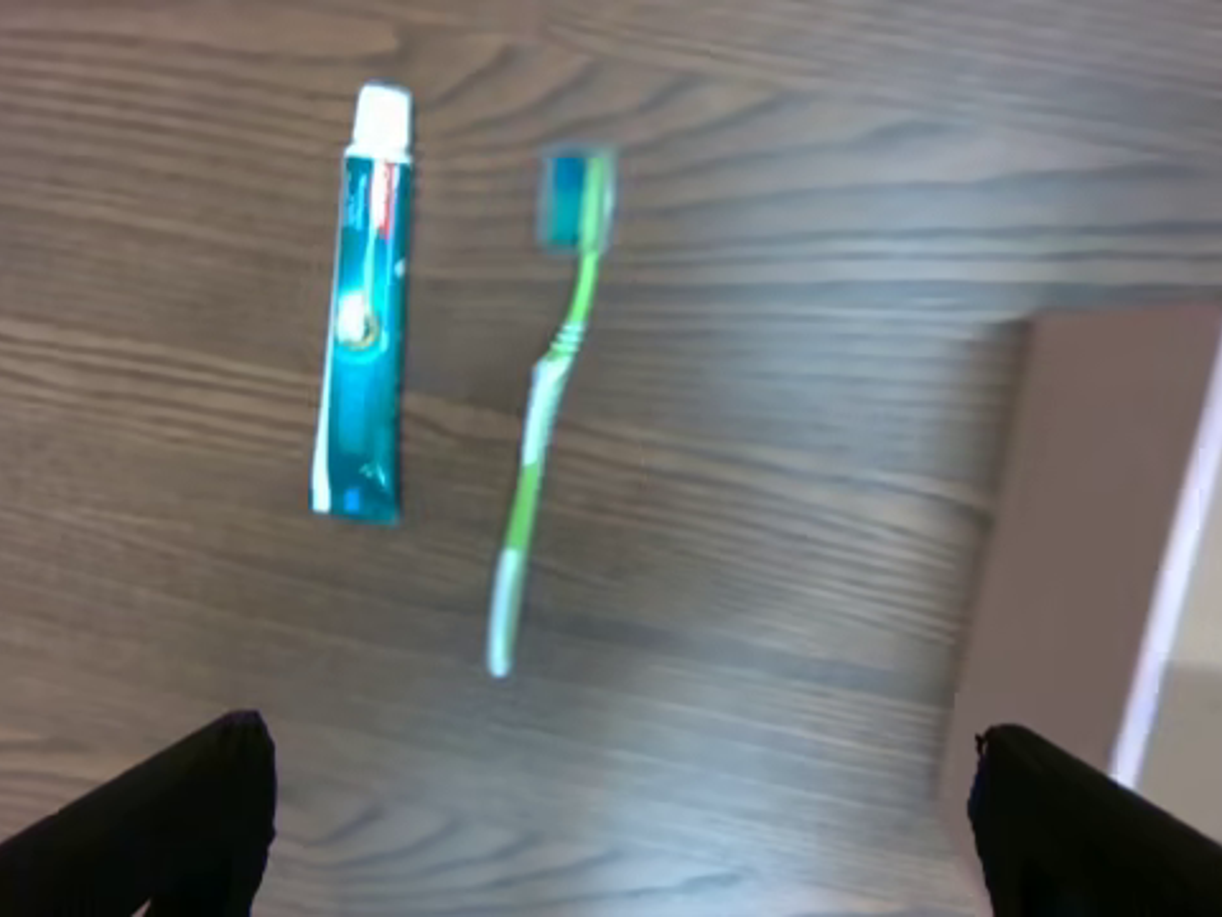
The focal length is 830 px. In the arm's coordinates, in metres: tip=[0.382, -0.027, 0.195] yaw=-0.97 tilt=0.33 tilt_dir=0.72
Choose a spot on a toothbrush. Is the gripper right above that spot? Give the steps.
Toothbrush: at (540, 434)
Spot straight below the gripper: (651, 482)
Error right in the picture ≈ -0.040 m
Error up in the picture ≈ 0.016 m
Picture right, in the arm's axes = (cos(yaw), sin(yaw)) = (cos(-0.97), sin(-0.97)) = (0.565, -0.825)
Picture up, in the arm's axes = (-sin(yaw), cos(yaw)) = (0.825, 0.565)
Move = error right × picture right + error up × picture up = -0.040 × (0.565, -0.825) + 0.016 × (0.825, 0.565) = (-0.009, 0.042) m
Target = tip + move = (0.382, -0.027) + (-0.009, 0.042) = (0.373, 0.015) m
Distance to move = √((-0.009)² + 0.042²) = 0.043 m
Lined up (within 0.02 m)? 0.043 ≥ 0.02, so no
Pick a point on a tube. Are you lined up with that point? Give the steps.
Tube: at (365, 319)
Spot straight below the gripper: (651, 482)
Error right in the picture ≈ -0.097 m
Error up in the picture ≈ 0.055 m
Picture right, in the arm's axes = (cos(yaw), sin(yaw)) = (cos(-0.97), sin(-0.97)) = (0.565, -0.825)
Picture up, in the arm's axes = (-sin(yaw), cos(yaw)) = (0.825, 0.565)
Move = error right × picture right + error up × picture up = -0.097 × (0.565, -0.825) + 0.055 × (0.825, 0.565) = (-0.009, 0.111) m
Target = tip + move = (0.382, -0.027) + (-0.009, 0.111) = (0.373, 0.084) m
Distance to move = √((-0.009)² + 0.111²) = 0.111 m
Lined up (within 0.02 m)? 0.111 ≥ 0.02, so no
